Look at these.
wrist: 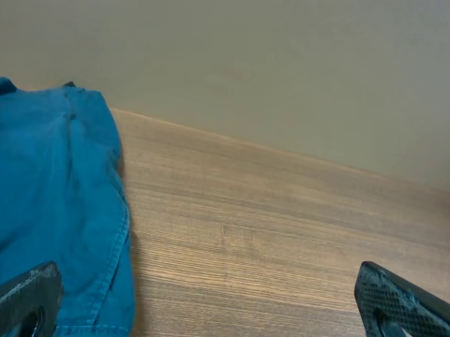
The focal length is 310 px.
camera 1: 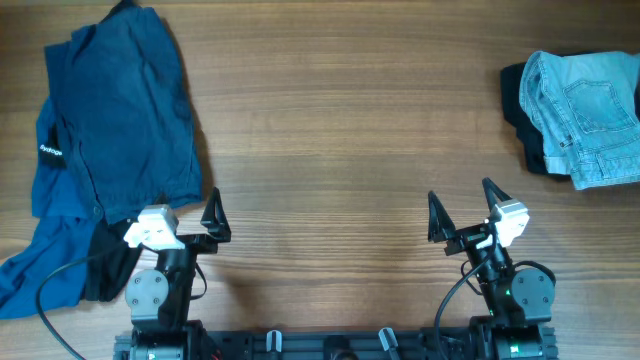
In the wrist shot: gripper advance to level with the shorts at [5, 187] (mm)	165
